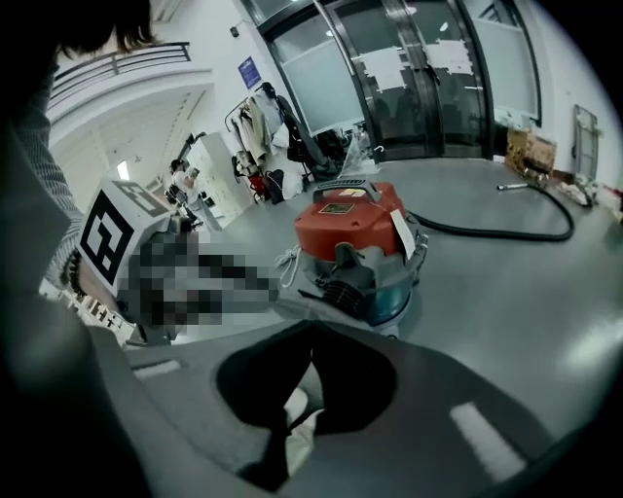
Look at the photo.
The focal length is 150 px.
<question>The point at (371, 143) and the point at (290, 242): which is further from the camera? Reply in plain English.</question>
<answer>Of the point at (371, 143) and the point at (290, 242), the one sitting further away is the point at (371, 143).</answer>
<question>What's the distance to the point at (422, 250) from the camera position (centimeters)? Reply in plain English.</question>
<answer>The camera is separated from the point at (422, 250) by 25.6 cm.</answer>
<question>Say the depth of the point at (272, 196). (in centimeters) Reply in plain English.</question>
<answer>The point at (272, 196) sits 193.0 cm from the camera.</answer>
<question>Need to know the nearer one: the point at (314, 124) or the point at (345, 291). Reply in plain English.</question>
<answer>Between the point at (314, 124) and the point at (345, 291), the lens is nearest to the point at (345, 291).</answer>
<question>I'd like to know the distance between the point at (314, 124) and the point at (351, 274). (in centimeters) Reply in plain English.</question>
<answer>The distance from the point at (314, 124) to the point at (351, 274) is 250.6 cm.</answer>
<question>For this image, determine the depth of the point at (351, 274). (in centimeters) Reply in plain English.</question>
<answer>The estimated depth of the point at (351, 274) from the camera is 20.4 cm.</answer>
